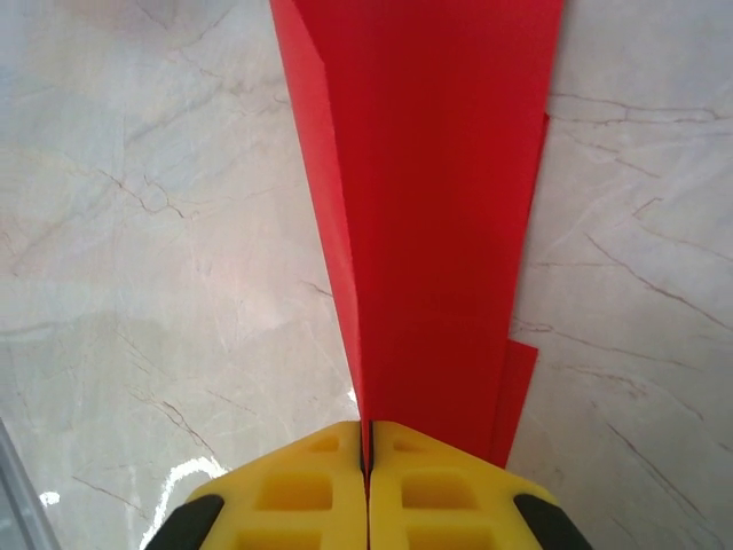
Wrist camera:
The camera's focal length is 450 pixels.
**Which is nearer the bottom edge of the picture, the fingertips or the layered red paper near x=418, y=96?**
the fingertips

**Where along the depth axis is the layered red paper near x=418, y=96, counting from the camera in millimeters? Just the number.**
99

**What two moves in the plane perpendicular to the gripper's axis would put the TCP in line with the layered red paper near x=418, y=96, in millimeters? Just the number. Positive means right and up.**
11, 64

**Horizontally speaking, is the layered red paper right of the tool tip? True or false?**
true

